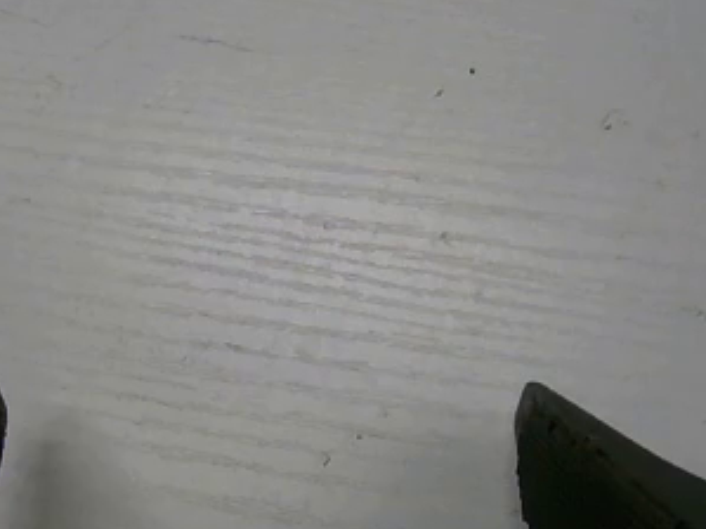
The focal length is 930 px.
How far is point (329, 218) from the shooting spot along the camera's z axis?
166 mm

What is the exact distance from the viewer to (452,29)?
0.574ft

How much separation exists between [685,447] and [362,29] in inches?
3.68

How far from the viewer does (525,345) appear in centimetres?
15.7

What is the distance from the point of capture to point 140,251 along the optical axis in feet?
0.544

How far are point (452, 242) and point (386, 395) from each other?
0.096ft

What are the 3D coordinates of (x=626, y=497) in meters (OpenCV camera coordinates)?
(0.029, 0.025, 0.099)

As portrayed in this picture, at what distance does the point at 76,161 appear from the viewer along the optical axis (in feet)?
0.563

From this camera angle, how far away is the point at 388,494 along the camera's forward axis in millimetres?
151

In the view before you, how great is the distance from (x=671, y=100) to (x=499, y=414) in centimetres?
6.4

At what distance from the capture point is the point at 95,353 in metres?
0.161

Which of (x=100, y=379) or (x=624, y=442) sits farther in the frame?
(x=100, y=379)

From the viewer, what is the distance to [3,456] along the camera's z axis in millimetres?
156

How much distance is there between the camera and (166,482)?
0.503 ft

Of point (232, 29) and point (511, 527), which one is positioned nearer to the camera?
point (511, 527)

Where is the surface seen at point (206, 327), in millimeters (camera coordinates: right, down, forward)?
(-26, 11, 161)

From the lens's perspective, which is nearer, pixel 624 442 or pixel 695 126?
pixel 624 442

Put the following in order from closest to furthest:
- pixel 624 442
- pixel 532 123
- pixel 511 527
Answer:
pixel 624 442 < pixel 511 527 < pixel 532 123

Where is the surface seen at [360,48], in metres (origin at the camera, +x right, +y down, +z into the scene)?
(0.001, -0.040, 0.175)

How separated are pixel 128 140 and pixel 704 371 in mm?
109

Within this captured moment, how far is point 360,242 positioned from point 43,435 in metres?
0.065

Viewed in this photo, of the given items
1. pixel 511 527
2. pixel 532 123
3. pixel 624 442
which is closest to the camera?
pixel 624 442
